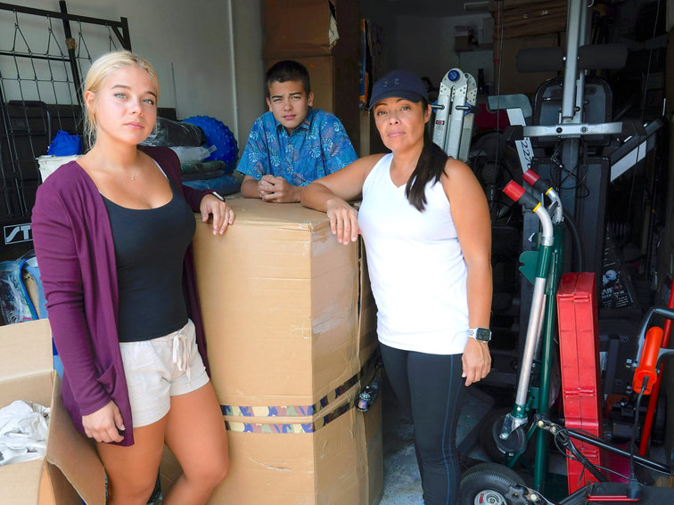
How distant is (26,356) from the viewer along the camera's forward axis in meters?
1.73

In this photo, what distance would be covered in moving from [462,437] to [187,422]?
1.50 metres

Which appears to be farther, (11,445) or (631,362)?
(631,362)

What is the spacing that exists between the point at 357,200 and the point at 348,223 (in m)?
0.42

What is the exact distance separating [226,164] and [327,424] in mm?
1629

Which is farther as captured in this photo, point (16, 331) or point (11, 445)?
point (16, 331)

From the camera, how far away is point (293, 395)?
5.46ft

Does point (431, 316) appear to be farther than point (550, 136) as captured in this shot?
No

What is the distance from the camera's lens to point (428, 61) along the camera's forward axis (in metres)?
7.15

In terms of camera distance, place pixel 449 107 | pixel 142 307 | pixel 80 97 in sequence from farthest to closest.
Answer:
pixel 80 97, pixel 449 107, pixel 142 307

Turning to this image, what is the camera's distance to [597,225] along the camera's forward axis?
7.56 feet

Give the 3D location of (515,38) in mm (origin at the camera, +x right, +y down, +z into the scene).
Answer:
(1551, -1855, 4882)

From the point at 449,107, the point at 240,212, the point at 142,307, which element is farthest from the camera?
the point at 449,107

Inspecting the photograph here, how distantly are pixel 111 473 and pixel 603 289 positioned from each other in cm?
232

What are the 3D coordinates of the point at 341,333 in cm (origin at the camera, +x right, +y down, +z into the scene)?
(1, 25, 176)

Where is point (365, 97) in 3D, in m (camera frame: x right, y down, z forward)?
(0.23, -1.29, 4.71)

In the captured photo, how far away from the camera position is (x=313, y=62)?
12.8ft

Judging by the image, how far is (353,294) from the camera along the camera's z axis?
1.80 meters

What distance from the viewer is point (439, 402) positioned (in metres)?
1.61

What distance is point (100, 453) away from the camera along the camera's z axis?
147 cm

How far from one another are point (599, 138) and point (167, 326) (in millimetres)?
1836

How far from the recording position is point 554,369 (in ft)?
7.24

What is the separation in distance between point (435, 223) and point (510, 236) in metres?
1.56
